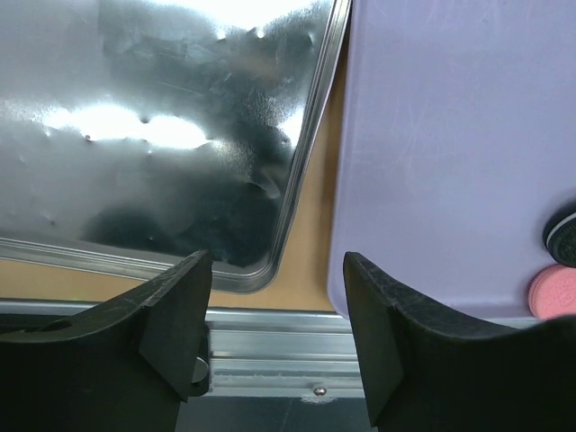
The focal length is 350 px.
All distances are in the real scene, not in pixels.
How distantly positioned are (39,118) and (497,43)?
0.736 feet

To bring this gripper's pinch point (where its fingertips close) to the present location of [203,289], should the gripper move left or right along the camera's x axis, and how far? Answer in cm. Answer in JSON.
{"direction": "left", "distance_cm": 3.0}

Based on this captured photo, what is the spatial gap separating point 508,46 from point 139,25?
0.17 m

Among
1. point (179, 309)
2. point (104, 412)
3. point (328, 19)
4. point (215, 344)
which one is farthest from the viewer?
point (215, 344)

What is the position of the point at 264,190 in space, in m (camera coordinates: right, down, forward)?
(-0.015, -0.017, 0.196)

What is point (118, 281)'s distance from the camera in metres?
0.22

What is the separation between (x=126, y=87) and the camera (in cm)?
16.7

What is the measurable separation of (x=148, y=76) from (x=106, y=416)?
14.6cm

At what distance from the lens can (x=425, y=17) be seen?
0.522 feet

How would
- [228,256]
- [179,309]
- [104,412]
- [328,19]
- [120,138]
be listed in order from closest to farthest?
[104,412] → [179,309] → [328,19] → [120,138] → [228,256]

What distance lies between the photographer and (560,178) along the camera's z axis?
7.98 inches

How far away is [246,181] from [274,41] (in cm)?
7.1

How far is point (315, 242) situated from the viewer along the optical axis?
21.6 centimetres

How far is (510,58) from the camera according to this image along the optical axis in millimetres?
170

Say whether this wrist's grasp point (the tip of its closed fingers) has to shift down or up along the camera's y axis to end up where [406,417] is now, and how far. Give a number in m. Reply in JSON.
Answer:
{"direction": "down", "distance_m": 0.029}

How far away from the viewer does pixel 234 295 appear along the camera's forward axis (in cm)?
23.4

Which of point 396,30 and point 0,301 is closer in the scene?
point 396,30

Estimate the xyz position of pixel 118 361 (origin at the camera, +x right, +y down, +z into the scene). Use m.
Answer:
(-0.037, 0.030, 0.074)

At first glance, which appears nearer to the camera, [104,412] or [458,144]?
[104,412]

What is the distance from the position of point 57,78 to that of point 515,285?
0.972ft

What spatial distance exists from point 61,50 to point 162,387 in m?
0.15

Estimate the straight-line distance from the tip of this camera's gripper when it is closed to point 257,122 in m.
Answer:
0.07

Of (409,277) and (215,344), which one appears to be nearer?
(409,277)

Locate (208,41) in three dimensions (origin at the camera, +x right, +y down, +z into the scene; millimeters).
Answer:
(-38, -82, 160)

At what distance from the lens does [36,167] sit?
7.16 inches

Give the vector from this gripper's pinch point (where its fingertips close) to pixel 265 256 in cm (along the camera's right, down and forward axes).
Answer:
(-1.0, 0.6, 6.8)

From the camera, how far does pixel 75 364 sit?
0.06m
